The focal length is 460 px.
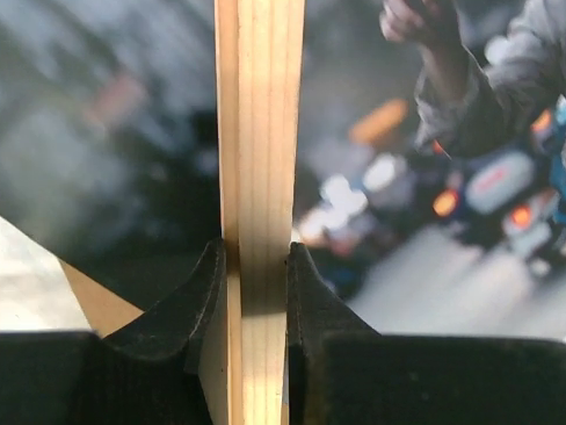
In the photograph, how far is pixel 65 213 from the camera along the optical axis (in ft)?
0.475

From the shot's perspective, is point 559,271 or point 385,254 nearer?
point 385,254

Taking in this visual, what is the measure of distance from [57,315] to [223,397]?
105 mm

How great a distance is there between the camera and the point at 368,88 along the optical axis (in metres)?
0.137

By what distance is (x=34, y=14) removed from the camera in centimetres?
11.3

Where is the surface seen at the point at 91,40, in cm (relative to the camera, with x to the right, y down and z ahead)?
(-5.1, -4.6, 11.8)

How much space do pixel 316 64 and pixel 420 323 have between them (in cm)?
12.3

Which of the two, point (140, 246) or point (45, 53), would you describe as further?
point (140, 246)

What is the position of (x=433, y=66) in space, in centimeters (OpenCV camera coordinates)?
(4.6, -4.5, 13.7)

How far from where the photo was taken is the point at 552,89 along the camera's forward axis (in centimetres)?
14.7

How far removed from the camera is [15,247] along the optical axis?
0.153 metres

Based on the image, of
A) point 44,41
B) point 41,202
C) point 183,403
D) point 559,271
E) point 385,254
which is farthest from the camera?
point 559,271

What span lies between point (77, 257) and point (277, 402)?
0.273ft

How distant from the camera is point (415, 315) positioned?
7.66 inches

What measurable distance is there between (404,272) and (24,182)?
138mm

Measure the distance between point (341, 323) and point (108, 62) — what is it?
9.2 centimetres

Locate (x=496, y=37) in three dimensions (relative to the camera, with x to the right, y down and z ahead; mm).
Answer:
(65, -53, 135)

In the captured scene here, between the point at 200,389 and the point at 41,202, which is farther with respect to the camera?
the point at 41,202

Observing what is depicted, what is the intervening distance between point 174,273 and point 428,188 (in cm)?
9.5

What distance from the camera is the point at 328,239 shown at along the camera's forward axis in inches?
6.53

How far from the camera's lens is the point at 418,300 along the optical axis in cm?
19.0

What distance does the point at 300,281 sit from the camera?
10.8 centimetres

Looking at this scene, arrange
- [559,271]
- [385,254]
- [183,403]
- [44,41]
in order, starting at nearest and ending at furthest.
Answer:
[183,403] < [44,41] < [385,254] < [559,271]
